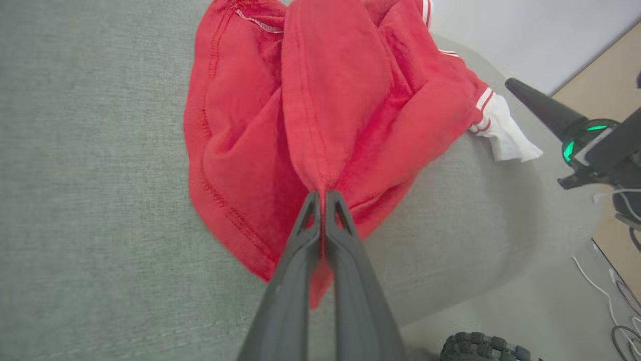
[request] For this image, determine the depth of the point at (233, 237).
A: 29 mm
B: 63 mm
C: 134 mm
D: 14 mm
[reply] C: 134 mm
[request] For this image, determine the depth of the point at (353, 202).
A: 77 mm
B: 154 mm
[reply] B: 154 mm
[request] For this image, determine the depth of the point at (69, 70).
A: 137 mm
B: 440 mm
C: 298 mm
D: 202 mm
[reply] A: 137 mm
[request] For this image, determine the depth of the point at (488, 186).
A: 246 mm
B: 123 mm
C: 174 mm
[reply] A: 246 mm
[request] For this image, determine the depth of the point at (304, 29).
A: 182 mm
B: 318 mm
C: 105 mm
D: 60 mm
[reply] A: 182 mm
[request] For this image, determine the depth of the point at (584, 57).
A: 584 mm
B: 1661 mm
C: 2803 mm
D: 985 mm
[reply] D: 985 mm
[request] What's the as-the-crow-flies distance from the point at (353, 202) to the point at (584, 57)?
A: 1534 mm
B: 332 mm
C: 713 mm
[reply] A: 1534 mm
